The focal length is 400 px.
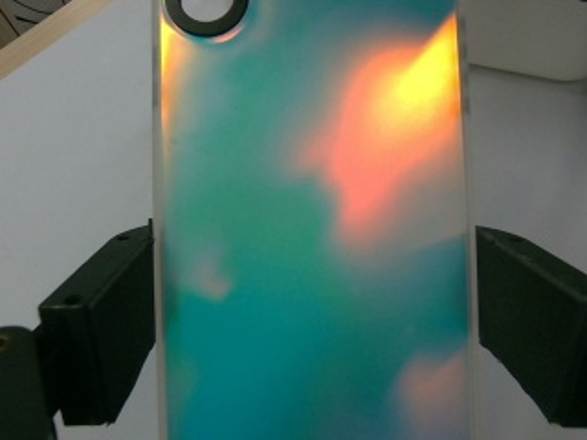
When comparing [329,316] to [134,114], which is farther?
[134,114]

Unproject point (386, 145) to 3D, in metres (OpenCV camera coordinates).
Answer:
(0.019, -0.015, 0.082)

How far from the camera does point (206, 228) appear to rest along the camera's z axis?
0.261 ft

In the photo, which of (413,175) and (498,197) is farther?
(498,197)

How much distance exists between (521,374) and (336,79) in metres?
0.069

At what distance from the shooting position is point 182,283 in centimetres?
7.9

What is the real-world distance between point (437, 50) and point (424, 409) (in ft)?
0.242

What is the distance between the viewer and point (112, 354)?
0.070 m

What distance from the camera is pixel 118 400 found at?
72mm

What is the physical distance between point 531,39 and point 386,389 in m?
0.226

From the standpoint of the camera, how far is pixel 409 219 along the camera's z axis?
0.270 feet

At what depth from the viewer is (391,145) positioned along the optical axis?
8.2 centimetres

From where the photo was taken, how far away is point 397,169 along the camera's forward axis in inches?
3.22

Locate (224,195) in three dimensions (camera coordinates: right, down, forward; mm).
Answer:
(-14, -5, 80)

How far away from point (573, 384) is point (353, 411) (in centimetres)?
3.9

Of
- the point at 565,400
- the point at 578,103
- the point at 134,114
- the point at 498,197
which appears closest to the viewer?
the point at 565,400

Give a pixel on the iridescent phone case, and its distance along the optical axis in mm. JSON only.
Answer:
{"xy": [314, 239], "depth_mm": 81}

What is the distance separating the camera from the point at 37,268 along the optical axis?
0.211m
